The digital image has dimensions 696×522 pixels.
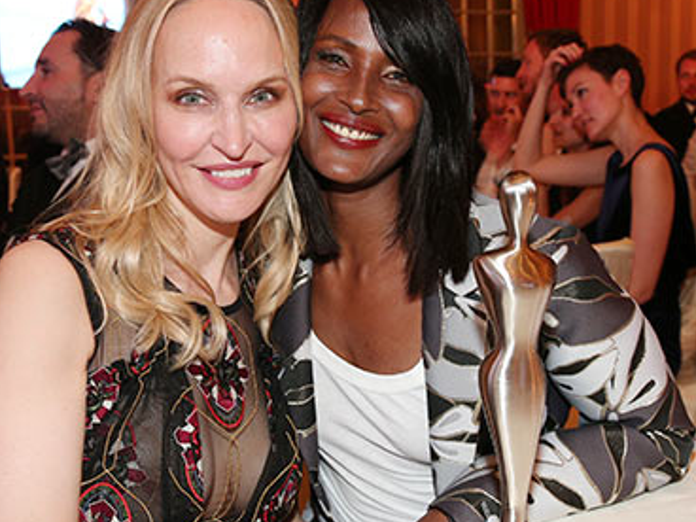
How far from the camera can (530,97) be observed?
15.9 ft

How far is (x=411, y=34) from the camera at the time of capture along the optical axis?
163 cm

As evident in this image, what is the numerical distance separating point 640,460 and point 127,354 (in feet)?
2.23

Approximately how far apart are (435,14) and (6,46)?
757cm

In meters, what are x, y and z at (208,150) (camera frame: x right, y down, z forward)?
(-0.20, -0.16, 1.48)

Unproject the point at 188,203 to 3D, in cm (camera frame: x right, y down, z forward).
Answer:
(-24, -9, 154)

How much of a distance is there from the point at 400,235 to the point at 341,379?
27 centimetres

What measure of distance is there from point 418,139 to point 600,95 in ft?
6.62

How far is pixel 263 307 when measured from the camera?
5.51ft

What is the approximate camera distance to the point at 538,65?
466cm

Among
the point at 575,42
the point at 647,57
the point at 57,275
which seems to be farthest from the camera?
the point at 647,57

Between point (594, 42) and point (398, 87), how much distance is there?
9.70 m

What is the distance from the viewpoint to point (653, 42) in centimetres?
1098

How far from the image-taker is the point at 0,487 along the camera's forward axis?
1.20 meters

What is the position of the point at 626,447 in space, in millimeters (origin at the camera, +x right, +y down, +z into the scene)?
(358, 240, 1339)

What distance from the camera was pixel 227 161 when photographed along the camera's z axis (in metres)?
1.48

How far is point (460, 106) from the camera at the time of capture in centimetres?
169

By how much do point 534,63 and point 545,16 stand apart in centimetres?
603

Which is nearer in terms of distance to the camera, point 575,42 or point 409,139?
point 409,139

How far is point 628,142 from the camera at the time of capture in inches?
138

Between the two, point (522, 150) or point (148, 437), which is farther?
point (522, 150)

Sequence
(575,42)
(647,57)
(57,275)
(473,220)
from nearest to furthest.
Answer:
(57,275)
(473,220)
(575,42)
(647,57)

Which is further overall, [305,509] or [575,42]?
[575,42]
